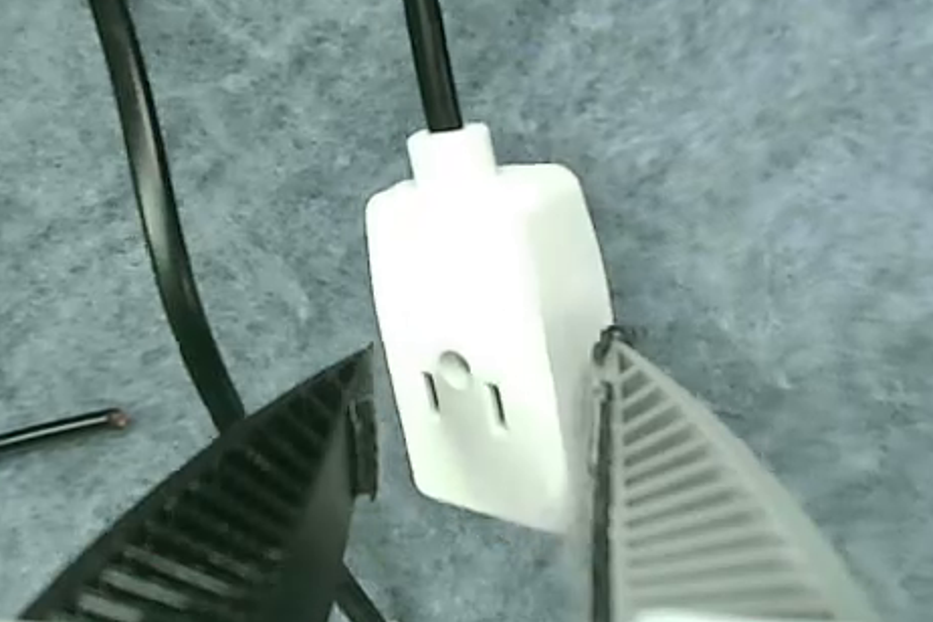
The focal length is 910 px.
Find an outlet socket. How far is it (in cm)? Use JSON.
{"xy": [487, 346], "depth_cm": 11.5}
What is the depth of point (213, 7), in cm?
13.6
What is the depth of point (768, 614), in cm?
8.0
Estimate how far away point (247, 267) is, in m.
0.15
